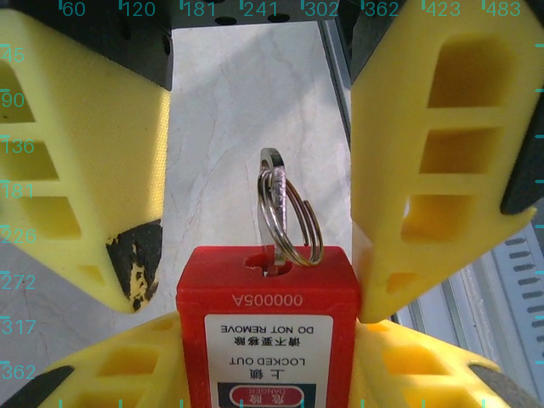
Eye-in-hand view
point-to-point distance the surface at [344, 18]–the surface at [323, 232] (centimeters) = 20.5
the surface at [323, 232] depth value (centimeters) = 27.4
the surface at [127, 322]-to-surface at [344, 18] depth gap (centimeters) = 5.8
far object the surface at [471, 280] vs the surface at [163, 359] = surface at [471, 280]
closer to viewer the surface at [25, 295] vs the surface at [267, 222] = surface at [267, 222]
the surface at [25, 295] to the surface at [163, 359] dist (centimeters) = 25.8
